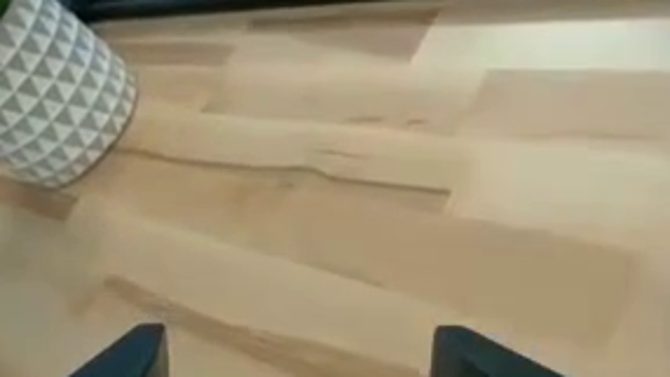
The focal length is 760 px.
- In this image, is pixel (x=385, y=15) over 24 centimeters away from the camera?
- yep
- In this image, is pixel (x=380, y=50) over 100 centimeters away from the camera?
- nope
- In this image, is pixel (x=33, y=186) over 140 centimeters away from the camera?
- nope
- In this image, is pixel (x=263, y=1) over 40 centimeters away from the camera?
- yep
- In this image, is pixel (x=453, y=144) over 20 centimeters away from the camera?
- yep
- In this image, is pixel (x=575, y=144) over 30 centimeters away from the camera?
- yep
